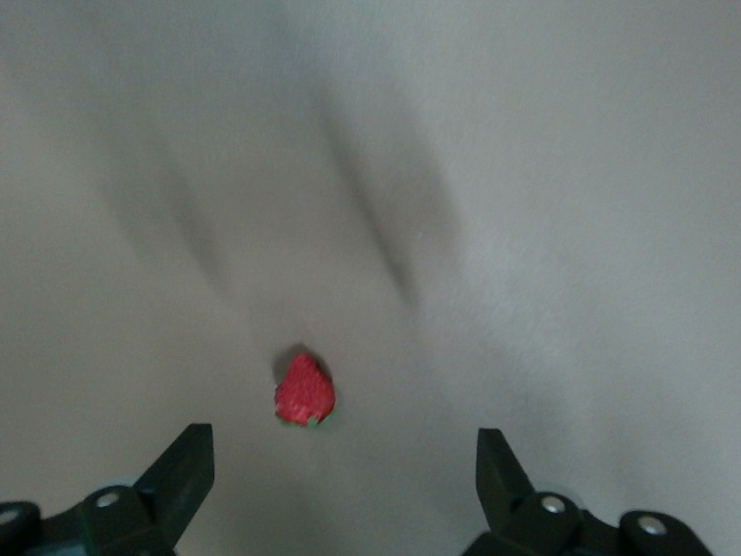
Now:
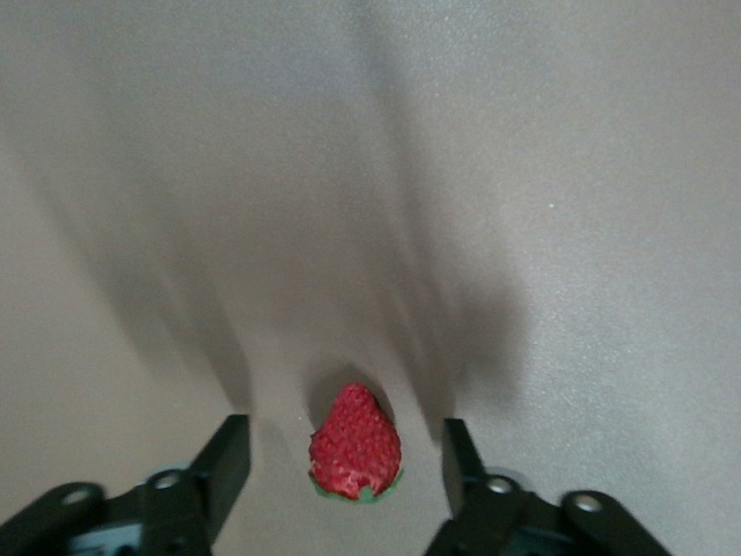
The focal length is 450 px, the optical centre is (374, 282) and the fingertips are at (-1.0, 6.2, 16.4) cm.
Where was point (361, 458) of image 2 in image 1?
[308, 400]
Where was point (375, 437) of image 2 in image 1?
[316, 386]
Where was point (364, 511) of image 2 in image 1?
[312, 434]
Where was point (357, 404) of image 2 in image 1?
[304, 367]
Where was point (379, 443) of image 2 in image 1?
[319, 390]
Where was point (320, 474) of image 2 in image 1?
[281, 411]
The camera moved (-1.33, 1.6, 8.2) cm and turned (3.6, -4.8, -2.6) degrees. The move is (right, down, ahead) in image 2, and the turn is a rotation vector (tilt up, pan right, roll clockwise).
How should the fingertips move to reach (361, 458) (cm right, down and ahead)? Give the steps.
In image 1: (308, 400)
Lens distortion: small
Corrected for the turn = (308, 400) rotated by (-3.6, 4.8, 2.6) degrees = (339, 427)
Shift in y = 427 - 458 = -31 px
Pixels from centre = 427 - 282 = 145 px
Depth = (focal length × move down - pixels from centre × move ahead) / shift = (450 × 1.6 - 145 × 8.2) / (-31) = (720 - 1189) / (-31) = -469 / (-31) = 15.1 cm
Right of the camera = (x - centre x) × depth / focal length = (361 - 374) × 15.1 / 450 = -0.4 cm
Down from the camera = (y - centre y) × depth / focal length = (458 - 282) × 15.1 / 450 = 5.9 cm
From the fingertips = (right, down, depth) - fingertips = (-0.4, 5.9, 15.1) - (-1.0, 6.2, 16.4) = (0.6, -0.3, -1.3) cm
Between the fingers? yes
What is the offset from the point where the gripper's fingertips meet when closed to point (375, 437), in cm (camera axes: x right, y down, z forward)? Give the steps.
In image 1: (316, 386)
Lens distortion: small
Corrected for the turn = (316, 386) rotated by (-3.6, 4.8, 2.6) degrees = (348, 413)
Shift in x = 348 - 375 = -27 px
Pixels from centre = 348 - 374 = -26 px
Depth = (focal length × move right - pixels from centre × move ahead) / shift = (450 × (-1.33) - (-26) × 8.2) / (-27) = (-598.5 - (-213.2)) / (-27) = -385.3 / (-27) = 14.3 cm
Right of the camera = (x - centre x) × depth / focal length = (375 - 374) × 14.3 / 450 = 0.0 cm
Down from the camera = (y - centre y) × depth / focal length = (437 - 282) × 14.3 / 450 = 4.9 cm
From the fingertips = (right, down, depth) - fingertips = (0.0, 4.9, 14.3) - (-1.0, 6.2, 16.4) = (1.0, -1.3, -2.1) cm
Between the fingers? maybe
